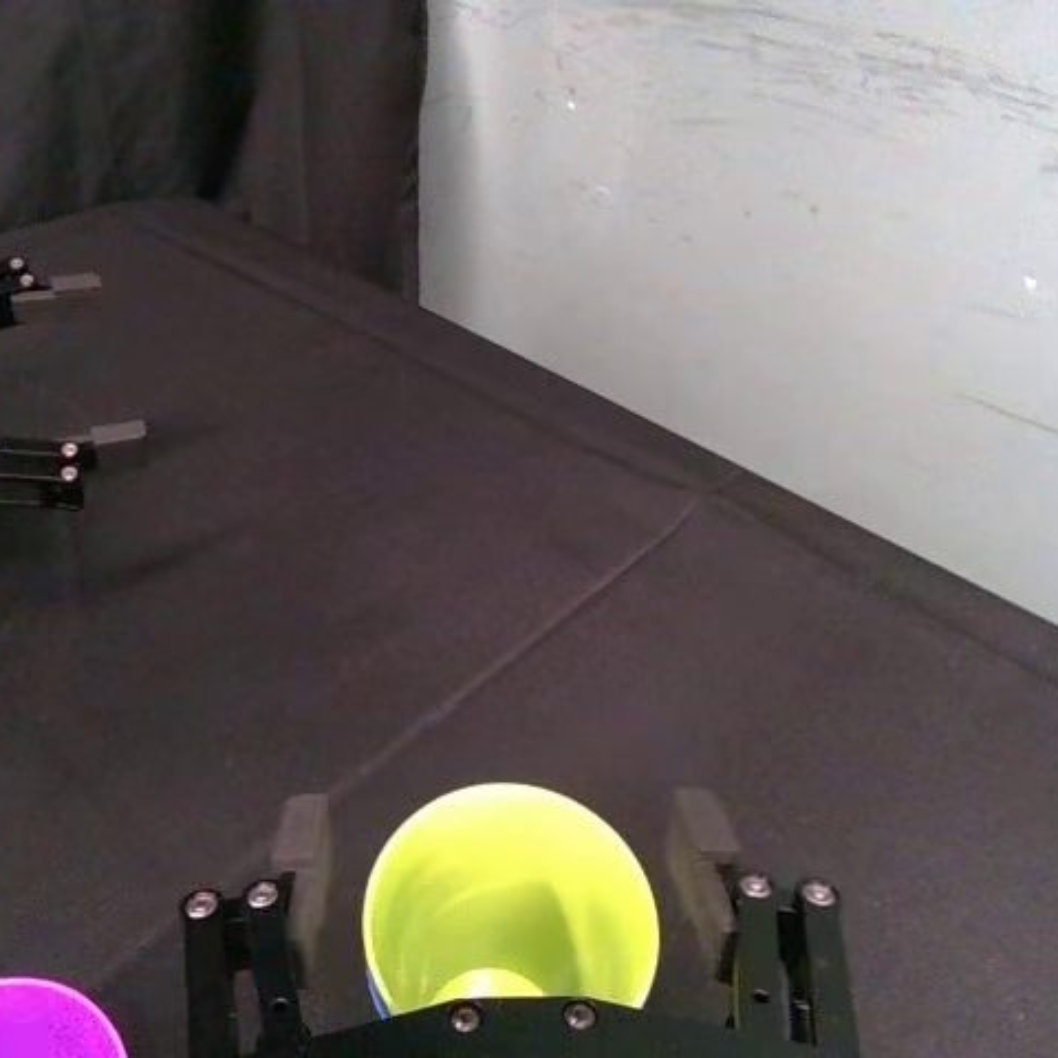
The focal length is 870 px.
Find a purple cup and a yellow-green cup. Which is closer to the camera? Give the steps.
Purple cup: pixel (12, 1015), depth ≈ 19.0 cm
Yellow-green cup: pixel (503, 893), depth ≈ 22.5 cm
Comparison: 19.0 < 22.5
Answer: purple cup
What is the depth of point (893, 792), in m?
0.32
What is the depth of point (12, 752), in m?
0.33
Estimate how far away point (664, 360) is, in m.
0.81
